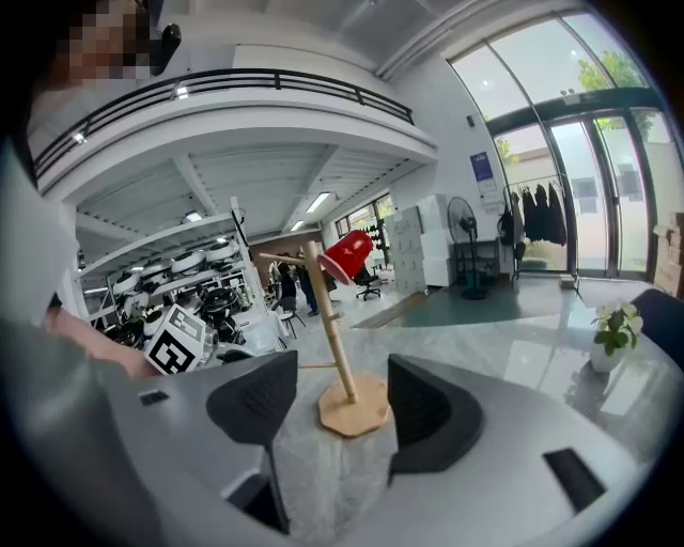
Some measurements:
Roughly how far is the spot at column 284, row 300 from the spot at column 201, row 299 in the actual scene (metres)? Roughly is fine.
1.83 m.
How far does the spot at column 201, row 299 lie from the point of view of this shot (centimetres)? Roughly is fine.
118 cm.
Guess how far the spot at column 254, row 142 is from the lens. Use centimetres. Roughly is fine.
128 cm.
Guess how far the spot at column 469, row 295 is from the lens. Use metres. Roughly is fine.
1.99 m.
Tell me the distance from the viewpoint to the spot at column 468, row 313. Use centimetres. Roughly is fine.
168 cm.
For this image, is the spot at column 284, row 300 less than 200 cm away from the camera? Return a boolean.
False
